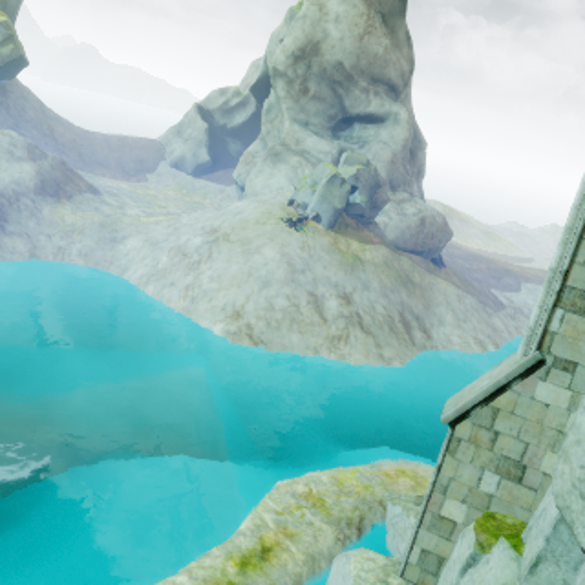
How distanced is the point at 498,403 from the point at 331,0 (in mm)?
48908

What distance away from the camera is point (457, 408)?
35.4ft

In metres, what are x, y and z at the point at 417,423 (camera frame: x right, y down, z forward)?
(7.75, 8.10, 36.89)

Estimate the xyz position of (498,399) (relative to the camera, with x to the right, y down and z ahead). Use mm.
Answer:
(3665, 1899, 10605)

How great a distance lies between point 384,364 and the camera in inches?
1496

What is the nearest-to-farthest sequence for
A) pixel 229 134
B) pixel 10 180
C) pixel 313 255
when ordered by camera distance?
pixel 313 255 < pixel 10 180 < pixel 229 134

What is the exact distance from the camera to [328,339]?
37.6m

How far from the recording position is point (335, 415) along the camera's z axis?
3510 cm

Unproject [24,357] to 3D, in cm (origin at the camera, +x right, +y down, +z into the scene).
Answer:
(-1532, 366, 3320)

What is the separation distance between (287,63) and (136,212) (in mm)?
18914

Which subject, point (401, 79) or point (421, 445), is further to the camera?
point (401, 79)

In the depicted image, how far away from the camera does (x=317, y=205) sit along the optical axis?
43.6 m

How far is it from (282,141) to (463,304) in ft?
67.1

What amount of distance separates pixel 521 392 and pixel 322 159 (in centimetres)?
4030

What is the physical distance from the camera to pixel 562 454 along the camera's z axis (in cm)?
604

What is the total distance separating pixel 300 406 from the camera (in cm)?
3385

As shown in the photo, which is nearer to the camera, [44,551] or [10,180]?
[44,551]

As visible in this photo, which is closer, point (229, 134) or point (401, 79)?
point (401, 79)

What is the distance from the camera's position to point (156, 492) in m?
22.2

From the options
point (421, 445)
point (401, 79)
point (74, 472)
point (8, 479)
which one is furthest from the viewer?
point (401, 79)

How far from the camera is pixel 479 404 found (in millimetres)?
10728

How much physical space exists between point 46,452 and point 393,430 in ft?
65.1

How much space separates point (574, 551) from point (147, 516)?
16.8 m
